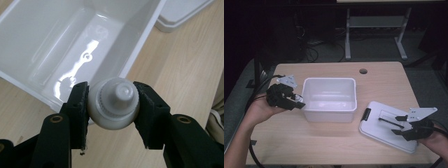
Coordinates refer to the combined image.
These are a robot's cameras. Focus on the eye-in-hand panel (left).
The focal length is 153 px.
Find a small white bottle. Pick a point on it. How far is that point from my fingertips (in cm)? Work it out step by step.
Where the fingertips would meet: pixel (110, 94), depth ≈ 11.4 cm
Small white bottle: pixel (113, 105), depth ≈ 7.9 cm
Forward = object depth - fingertip depth = 7.9 - 11.4 = -3.5 cm
Right of the fingertips ≈ -0.1 cm
Down from the fingertips ≈ 0.4 cm
Total distance = sqrt(forward^2 + right^2 + down^2) = sqrt((-3.5)^2 + (-0.1)^2 + 0.4^2) = 3.5 cm
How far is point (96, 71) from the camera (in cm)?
30.8
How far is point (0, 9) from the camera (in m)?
0.364
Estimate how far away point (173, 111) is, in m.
0.284
